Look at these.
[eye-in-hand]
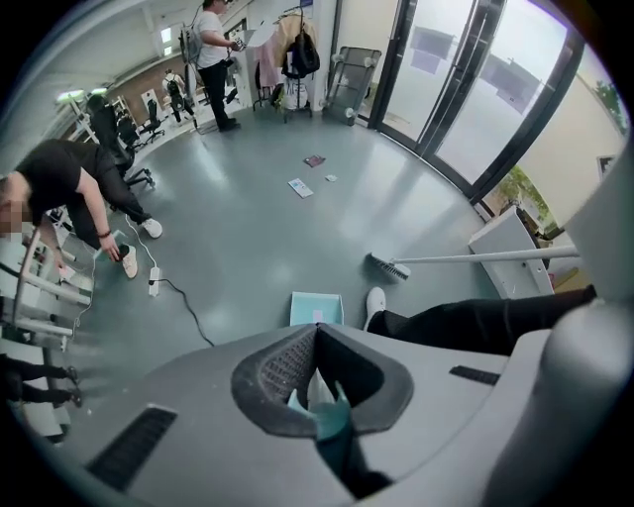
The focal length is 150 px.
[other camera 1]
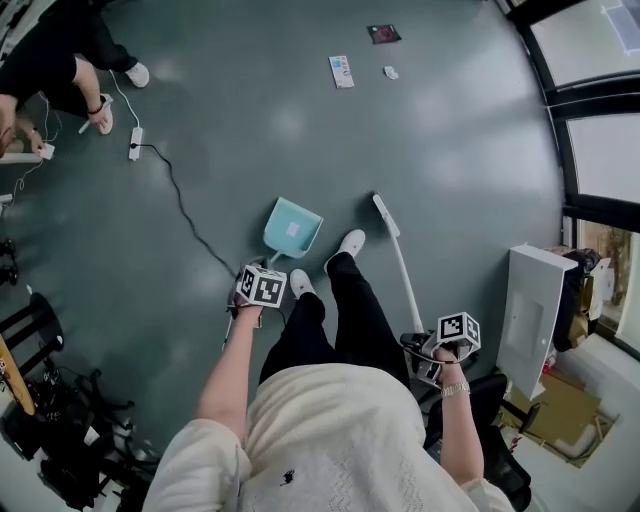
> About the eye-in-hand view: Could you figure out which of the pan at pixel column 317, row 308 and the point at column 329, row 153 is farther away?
point at column 329, row 153
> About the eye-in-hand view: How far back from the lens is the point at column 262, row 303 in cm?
73.2
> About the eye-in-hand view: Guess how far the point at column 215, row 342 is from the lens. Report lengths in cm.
62.2
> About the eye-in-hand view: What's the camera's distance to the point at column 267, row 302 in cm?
73.7
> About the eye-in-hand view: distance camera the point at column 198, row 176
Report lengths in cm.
112.7
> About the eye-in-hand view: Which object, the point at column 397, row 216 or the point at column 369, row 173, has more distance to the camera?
point at column 369, row 173
